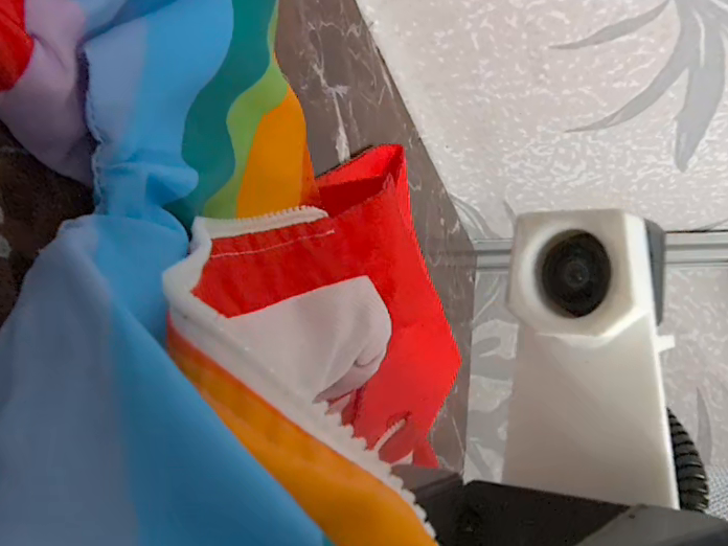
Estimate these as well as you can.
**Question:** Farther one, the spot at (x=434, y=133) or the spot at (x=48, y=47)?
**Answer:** the spot at (x=434, y=133)

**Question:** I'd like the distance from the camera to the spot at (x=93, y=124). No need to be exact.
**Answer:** 23 centimeters

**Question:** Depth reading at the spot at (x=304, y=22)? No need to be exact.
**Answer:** 42 centimeters

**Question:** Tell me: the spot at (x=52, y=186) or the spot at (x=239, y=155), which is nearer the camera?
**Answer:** the spot at (x=52, y=186)

